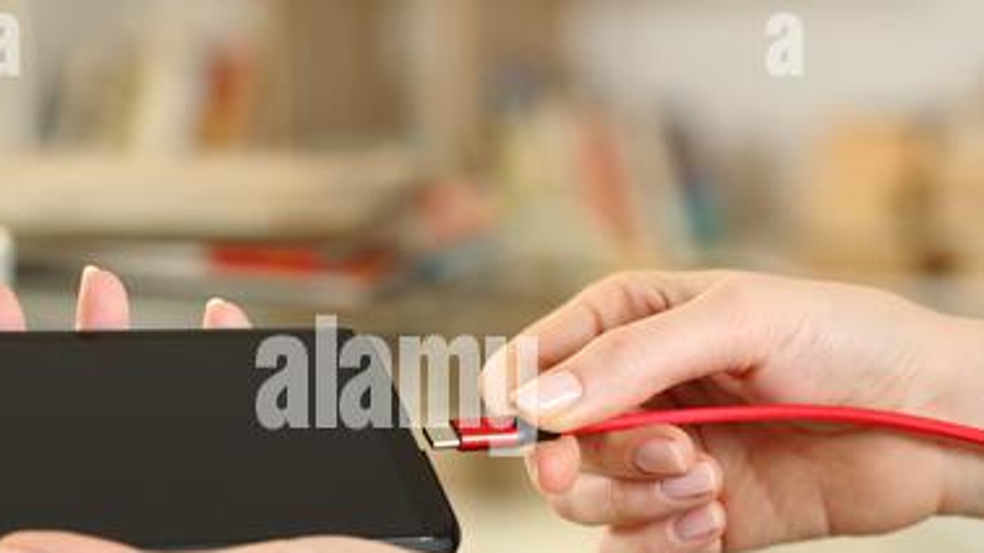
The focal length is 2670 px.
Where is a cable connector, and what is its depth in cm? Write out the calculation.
Location: (484, 434)
Endpoints: (426, 434), (554, 434)
Size in pixels = 554 - 426 = 128 px
Actual size: about 2.8 cm
Depth = focal length * actual size / size in pixels = 2670 * 2.8 / 128 = 58.4 cm
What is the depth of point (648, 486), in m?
0.65
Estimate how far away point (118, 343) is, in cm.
62.6
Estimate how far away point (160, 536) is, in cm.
53.1
